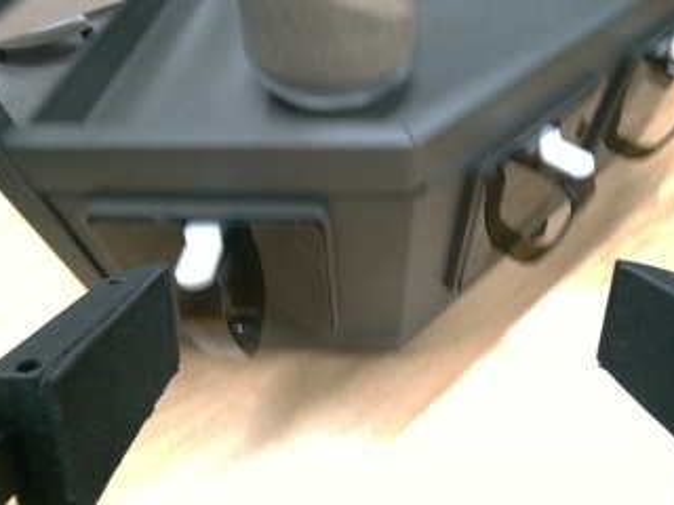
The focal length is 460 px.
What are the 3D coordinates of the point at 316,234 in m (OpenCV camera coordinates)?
(-0.007, -0.006, 0.151)

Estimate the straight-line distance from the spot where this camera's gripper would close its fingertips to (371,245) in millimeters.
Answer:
49

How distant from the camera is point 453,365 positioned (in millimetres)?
207

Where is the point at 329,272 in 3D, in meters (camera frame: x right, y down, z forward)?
(-0.003, 0.007, 0.170)

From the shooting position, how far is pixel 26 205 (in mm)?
156

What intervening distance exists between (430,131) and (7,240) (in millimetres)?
293

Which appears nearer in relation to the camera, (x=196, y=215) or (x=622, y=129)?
(x=196, y=215)

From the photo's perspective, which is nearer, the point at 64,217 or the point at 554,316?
the point at 64,217

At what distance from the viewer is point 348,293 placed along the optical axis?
0.183 meters

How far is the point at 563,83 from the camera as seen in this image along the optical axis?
16.5cm

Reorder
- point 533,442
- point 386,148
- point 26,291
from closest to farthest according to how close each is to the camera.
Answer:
point 386,148 → point 533,442 → point 26,291

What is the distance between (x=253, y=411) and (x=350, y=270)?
3.10 inches

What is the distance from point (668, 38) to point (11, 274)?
370 mm

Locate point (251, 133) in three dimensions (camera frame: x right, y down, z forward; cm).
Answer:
(-2.4, -3.4, 13.0)

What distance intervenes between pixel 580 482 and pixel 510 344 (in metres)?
0.061

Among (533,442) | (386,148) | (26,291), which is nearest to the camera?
(386,148)

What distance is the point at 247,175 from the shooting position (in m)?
0.138

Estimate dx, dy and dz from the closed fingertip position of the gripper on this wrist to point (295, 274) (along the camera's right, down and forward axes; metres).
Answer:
(-0.026, 0.002, 0.059)

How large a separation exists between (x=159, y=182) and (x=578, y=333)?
19.2 cm

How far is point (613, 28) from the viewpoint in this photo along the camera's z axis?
16.7cm

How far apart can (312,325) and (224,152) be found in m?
0.092

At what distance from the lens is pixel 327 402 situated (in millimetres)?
196

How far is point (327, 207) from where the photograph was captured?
146 mm

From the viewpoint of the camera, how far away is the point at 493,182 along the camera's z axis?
0.162m

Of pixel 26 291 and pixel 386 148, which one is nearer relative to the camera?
pixel 386 148

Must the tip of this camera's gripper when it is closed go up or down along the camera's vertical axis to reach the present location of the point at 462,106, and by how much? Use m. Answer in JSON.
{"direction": "up", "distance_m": 0.049}

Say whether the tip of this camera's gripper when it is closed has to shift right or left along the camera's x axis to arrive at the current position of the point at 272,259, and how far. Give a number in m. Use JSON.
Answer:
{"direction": "left", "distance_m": 0.034}
